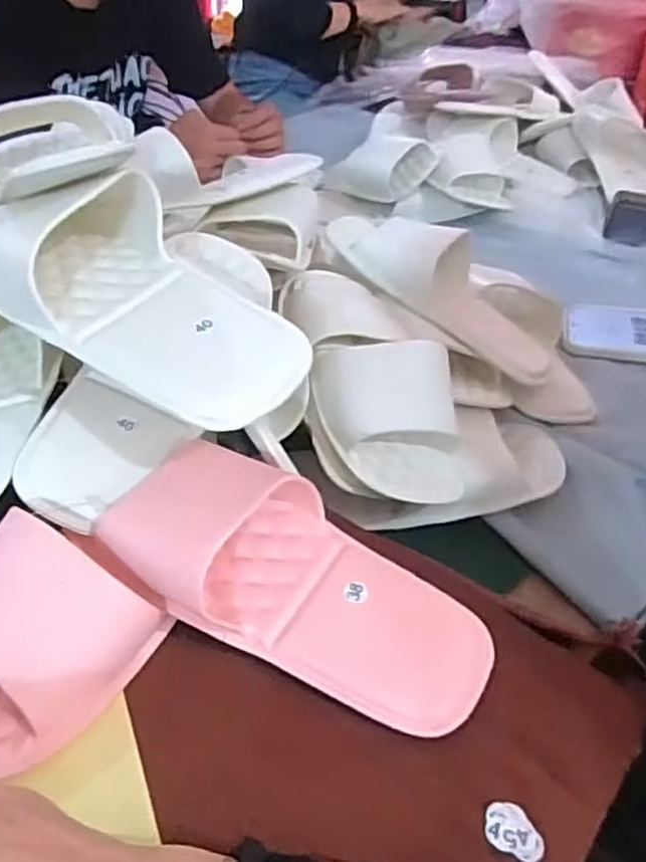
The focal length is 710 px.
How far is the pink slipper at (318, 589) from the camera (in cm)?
37.0
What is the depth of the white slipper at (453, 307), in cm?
64.7
